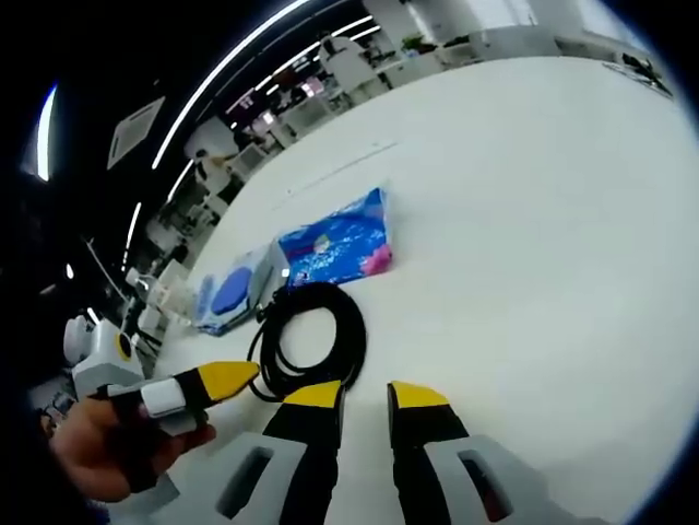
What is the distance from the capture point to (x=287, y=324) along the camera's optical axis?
218 millimetres

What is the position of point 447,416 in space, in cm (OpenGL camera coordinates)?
(3.3, -5.3, -7.1)

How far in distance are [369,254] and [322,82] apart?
3.16m

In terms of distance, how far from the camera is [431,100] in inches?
15.61

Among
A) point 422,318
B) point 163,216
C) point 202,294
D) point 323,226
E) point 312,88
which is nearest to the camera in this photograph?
point 422,318

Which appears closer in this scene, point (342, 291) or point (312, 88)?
point (342, 291)

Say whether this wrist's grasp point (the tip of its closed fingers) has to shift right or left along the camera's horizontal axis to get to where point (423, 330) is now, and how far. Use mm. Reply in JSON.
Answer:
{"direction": "right", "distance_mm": 30}

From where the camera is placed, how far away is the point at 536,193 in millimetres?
147

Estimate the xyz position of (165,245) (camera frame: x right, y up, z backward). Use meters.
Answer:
(-4.313, 0.634, -3.797)

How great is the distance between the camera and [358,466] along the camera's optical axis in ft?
0.36

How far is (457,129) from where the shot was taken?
0.27m

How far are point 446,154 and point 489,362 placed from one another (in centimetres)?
23.8

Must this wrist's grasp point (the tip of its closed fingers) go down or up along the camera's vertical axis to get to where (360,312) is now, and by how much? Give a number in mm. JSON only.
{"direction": "up", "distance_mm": 26}

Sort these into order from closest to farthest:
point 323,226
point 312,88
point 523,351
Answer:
point 523,351
point 323,226
point 312,88

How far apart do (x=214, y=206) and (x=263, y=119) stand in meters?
1.52

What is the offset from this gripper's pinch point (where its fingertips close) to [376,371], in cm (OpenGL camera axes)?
(-0.1, -0.9, -1.7)

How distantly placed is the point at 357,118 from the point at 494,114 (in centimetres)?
44.6

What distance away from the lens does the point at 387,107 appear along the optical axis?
51.2 cm

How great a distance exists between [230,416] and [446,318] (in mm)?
233

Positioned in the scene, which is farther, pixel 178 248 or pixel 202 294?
pixel 178 248

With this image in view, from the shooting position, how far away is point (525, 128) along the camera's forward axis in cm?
19.5

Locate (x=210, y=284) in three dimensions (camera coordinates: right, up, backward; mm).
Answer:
(-276, -20, -365)

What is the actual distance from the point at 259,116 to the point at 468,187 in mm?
3534

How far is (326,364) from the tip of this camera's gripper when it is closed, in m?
0.05

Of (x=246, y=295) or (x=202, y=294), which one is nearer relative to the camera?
(x=246, y=295)

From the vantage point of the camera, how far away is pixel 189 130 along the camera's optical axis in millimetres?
3121

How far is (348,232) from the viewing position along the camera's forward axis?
229 mm
